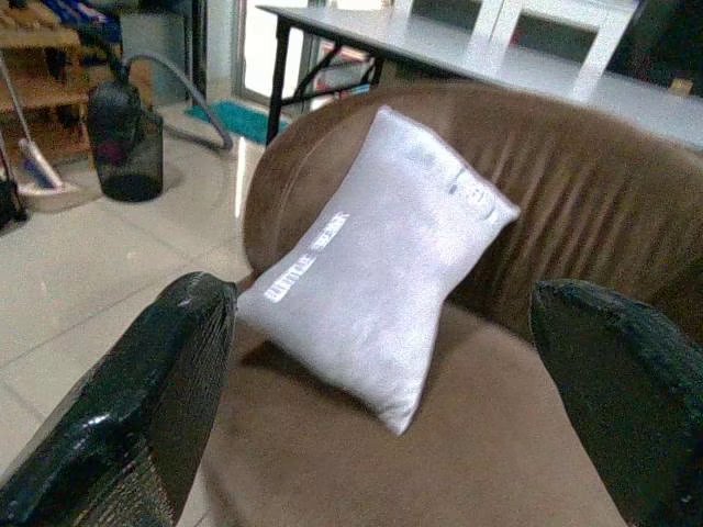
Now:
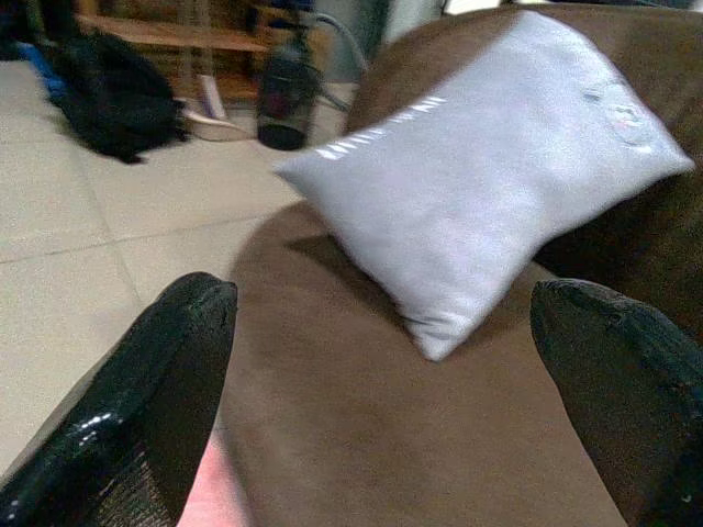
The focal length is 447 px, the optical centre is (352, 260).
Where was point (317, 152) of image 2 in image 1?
[265, 295]
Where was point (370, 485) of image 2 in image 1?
out of view
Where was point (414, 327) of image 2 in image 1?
[379, 412]
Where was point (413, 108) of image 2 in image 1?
[324, 230]
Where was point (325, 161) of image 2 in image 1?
[275, 304]
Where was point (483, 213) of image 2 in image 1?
[409, 315]
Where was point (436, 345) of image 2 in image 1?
[402, 423]
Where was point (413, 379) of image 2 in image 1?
[392, 454]
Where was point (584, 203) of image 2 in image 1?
[466, 270]
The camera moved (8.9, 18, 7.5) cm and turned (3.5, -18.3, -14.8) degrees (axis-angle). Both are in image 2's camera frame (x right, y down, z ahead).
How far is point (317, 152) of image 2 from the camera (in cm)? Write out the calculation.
Same point in image 1: (265, 295)
Lens distortion: small
With the camera's turn undone = (265, 295) rotated by (-3.5, 18.3, 14.8) degrees = (398, 317)
Shift in y = 317 - 152 = 165 px
Pixels from centre = 317 - 260 = 57 px
Depth = (focal length * move down - pixels from centre * move ahead) / shift = (447 * 18 - 57 * 7.5) / 165 = (8046 - 427.5) / 165 = 7618.5 / 165 = 46.2 cm
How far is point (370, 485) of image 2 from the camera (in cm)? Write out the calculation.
Same point in image 1: out of view, so can't triangulate
Depth ~ 34.8 cm
